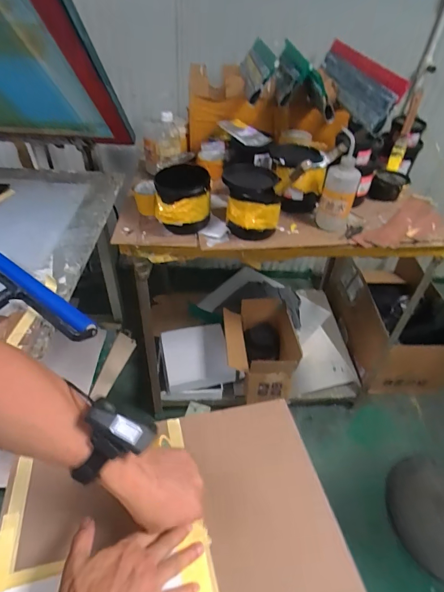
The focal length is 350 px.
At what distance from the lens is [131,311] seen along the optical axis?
1563mm

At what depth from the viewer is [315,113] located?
1098 millimetres

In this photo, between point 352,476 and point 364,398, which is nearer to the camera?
point 352,476

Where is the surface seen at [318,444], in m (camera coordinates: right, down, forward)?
(0.383, 0.591, 1.399)

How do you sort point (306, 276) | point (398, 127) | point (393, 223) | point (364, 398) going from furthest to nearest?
point (306, 276) > point (364, 398) > point (398, 127) > point (393, 223)

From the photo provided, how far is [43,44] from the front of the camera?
571mm

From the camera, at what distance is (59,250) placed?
0.691m

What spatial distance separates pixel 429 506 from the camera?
1.167 meters

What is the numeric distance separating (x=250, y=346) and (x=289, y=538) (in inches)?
35.77

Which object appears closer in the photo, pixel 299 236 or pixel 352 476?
pixel 299 236

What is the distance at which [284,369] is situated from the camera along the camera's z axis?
3.679ft

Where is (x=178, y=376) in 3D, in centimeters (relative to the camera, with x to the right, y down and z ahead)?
(-17.3, 32.2, 141.2)

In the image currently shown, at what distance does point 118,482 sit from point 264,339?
3.312 ft

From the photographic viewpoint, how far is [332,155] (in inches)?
33.88

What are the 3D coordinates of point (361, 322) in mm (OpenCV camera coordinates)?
(638, 122, 1610)

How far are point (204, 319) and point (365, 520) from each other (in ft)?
3.033

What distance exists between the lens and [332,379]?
1.377 meters

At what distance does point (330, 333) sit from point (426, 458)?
23.77 inches

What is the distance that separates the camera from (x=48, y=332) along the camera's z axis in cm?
56.4

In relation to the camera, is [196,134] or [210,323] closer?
[196,134]

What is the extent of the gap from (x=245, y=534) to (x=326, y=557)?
104 mm

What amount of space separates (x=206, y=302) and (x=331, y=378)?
68.2 centimetres

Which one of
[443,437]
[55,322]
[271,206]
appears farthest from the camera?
[443,437]
